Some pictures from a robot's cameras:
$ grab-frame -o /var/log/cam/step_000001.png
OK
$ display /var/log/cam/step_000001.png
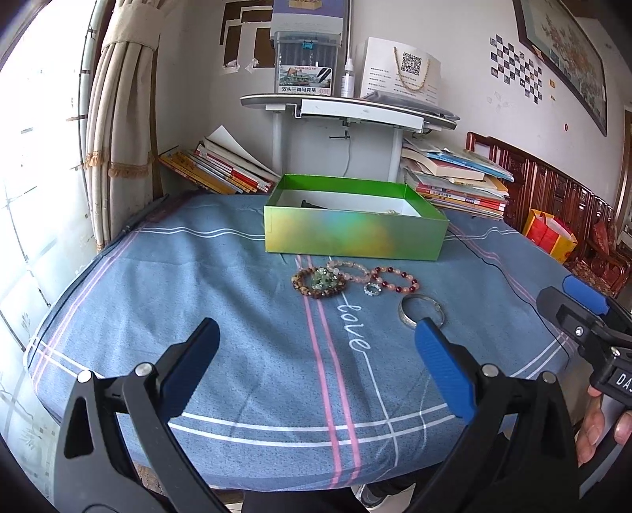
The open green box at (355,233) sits 339 mm from the camera.
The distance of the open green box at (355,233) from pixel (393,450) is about 272 mm.
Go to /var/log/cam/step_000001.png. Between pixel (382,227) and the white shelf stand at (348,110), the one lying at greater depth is the white shelf stand at (348,110).
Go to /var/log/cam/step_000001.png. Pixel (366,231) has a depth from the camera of 337 mm.
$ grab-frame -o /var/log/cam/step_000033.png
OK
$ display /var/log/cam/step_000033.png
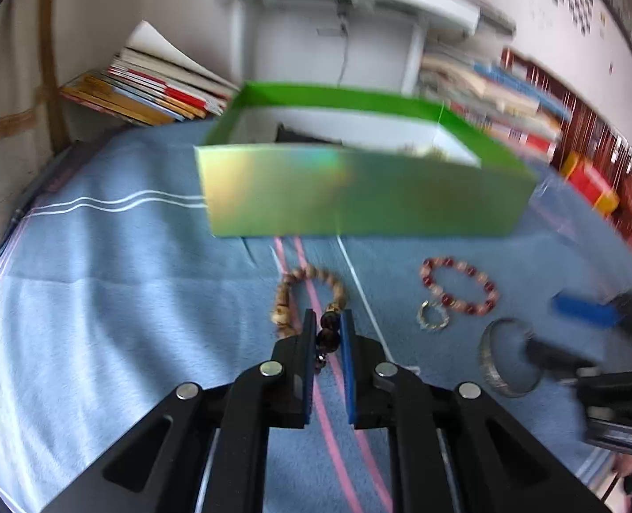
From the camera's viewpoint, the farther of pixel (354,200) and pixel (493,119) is pixel (493,119).
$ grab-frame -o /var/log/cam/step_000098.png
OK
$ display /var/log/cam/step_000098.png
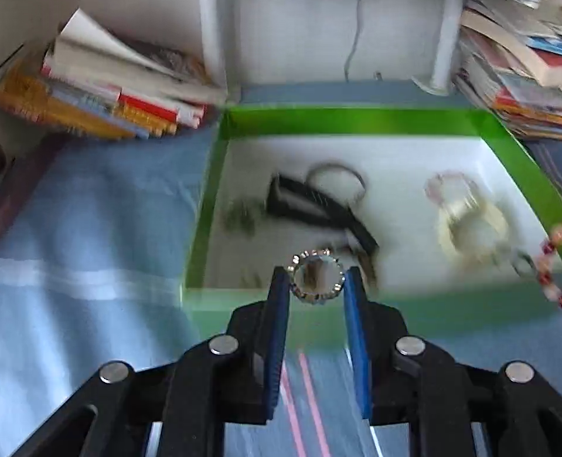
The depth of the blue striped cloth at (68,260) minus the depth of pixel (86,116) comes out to -91 mm.
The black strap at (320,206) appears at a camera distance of 309 mm.
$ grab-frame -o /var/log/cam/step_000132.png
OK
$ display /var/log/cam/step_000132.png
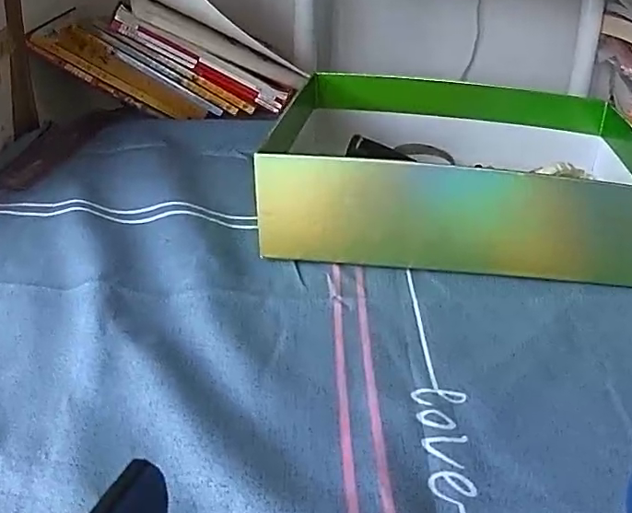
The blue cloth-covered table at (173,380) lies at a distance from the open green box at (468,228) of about 190 mm.
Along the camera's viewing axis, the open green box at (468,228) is 332 mm out.
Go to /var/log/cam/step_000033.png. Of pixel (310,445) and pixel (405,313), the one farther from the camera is pixel (405,313).
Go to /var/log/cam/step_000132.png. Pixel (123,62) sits 571 mm from the camera.
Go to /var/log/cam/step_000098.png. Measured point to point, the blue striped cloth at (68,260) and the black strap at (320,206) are 234 mm apart.
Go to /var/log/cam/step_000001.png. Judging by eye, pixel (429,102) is 540 mm from the camera.
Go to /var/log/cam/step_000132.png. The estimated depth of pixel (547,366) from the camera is 277 mm.
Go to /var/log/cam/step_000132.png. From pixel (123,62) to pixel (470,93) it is 365 mm.
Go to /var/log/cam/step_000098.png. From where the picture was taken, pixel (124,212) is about 328 mm away.
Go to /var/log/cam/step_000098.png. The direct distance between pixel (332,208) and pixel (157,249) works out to 155 mm.
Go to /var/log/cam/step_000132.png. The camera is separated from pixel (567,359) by 281 mm.
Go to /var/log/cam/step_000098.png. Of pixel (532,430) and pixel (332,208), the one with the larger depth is pixel (332,208).
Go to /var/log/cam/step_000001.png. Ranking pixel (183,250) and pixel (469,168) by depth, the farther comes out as pixel (469,168).
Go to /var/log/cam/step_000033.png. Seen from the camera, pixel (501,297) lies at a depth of 177 mm.
